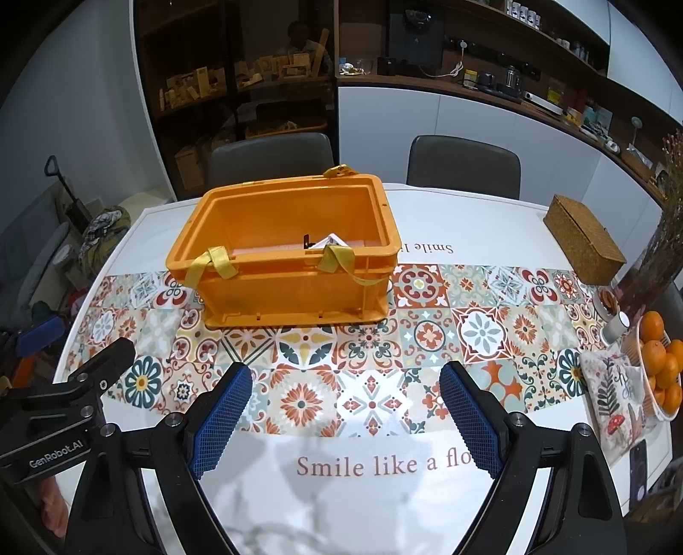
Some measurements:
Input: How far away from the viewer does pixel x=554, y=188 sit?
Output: 42in
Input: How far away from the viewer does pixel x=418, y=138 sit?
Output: 24in
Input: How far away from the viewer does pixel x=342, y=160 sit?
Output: 38in
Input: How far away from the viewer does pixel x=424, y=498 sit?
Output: 9in
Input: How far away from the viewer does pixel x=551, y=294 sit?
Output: 17in
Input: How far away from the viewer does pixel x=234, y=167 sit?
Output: 26in
